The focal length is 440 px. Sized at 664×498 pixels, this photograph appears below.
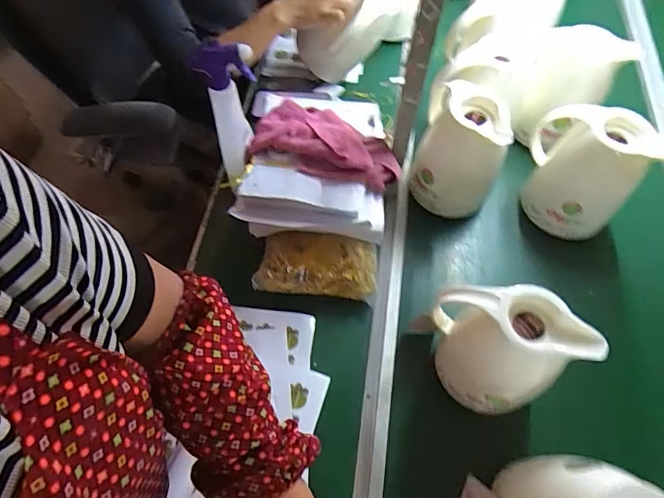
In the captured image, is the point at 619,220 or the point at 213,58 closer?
the point at 213,58

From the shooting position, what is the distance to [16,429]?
8.83 inches

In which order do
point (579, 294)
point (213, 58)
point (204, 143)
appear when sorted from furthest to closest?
point (204, 143), point (579, 294), point (213, 58)

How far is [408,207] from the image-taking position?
79.8 centimetres

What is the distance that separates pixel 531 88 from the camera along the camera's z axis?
71.6cm

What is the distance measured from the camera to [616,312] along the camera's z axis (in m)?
0.753

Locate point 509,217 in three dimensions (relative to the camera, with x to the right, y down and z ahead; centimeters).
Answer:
(31.2, -5.4, 78.7)

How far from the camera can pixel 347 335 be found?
73.0cm

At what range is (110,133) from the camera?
894 millimetres

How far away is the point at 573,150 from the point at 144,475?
0.678 meters

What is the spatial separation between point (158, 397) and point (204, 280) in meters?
0.107

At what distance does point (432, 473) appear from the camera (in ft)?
2.118

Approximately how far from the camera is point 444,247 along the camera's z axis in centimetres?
76.7

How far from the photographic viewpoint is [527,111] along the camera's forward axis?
750 millimetres

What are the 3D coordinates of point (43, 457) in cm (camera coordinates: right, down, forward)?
(-16.2, 11.7, 23.6)

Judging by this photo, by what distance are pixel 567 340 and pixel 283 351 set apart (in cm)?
38.0

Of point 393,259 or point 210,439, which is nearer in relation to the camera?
point 210,439

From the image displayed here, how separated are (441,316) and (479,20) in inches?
17.76

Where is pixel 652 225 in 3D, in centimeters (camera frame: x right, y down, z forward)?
(49.0, -3.5, 69.2)

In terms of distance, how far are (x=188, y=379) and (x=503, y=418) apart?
480 mm

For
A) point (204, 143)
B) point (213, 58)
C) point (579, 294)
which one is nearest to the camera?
point (213, 58)

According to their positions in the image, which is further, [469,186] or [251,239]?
[251,239]

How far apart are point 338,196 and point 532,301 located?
291 mm
